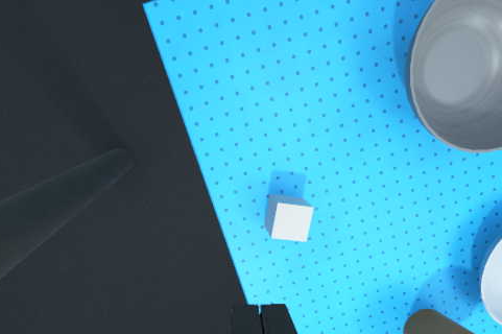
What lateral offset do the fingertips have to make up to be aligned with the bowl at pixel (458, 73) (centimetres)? From here, 25.3cm to the right.
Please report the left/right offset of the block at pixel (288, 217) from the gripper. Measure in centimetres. For the block at pixel (288, 217): 5.1cm to the right.
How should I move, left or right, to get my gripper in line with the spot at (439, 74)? Right, that's it.
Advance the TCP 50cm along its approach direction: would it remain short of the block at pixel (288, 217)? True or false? False.
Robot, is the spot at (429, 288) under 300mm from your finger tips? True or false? False.
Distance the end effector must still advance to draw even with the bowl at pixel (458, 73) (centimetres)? The bowl at pixel (458, 73) is 28.6cm ahead.
